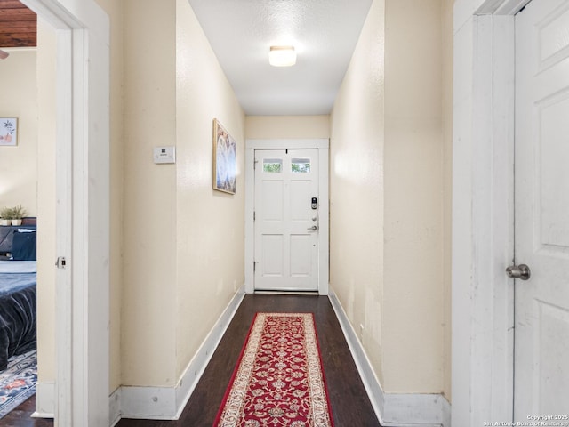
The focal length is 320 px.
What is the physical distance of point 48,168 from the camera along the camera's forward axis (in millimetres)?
1648

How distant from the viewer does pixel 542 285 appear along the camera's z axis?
1.17 metres

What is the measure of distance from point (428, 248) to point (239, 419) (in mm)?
1323

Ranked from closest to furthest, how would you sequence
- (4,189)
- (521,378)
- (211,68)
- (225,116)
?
(521,378) < (211,68) < (225,116) < (4,189)

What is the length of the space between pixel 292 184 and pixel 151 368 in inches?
119

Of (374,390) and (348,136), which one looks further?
(348,136)

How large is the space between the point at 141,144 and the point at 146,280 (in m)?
0.74

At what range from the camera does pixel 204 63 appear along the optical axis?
2311 millimetres

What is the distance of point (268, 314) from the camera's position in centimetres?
337

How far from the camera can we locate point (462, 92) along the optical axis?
4.66 feet

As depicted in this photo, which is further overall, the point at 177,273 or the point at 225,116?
the point at 225,116

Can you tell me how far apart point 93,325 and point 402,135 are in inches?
69.6

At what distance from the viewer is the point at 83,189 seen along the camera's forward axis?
1.44 m

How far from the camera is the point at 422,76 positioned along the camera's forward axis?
5.42 ft

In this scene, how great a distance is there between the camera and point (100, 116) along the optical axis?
153 cm

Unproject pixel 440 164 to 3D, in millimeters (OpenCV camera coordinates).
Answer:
(808, -256, 1647)

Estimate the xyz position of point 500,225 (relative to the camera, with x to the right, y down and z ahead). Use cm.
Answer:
(90, 5, 133)

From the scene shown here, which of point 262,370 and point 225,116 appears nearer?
point 262,370

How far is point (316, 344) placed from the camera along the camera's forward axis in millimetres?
2590

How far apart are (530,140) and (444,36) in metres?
0.75

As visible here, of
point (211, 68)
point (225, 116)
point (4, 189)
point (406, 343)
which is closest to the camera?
point (406, 343)

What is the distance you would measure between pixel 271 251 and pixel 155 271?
8.84 ft

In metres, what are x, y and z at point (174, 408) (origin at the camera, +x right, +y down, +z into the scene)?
(-0.58, 1.03, 1.68)
